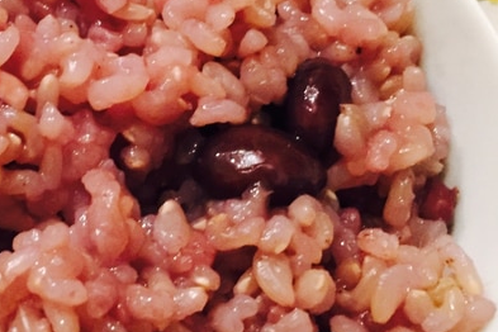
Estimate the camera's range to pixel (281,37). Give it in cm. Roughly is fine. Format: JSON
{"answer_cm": 20}
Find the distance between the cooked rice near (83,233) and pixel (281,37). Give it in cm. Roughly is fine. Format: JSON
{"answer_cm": 4}
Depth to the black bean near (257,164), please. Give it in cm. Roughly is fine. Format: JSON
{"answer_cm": 19}
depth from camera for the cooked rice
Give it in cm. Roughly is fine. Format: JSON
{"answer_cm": 18}
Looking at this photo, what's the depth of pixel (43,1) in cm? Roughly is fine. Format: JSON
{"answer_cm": 20}
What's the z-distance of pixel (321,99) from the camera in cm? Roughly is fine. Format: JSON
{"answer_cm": 19}
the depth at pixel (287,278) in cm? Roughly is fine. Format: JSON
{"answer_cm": 18}
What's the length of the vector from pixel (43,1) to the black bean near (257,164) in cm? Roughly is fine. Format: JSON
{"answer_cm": 4}
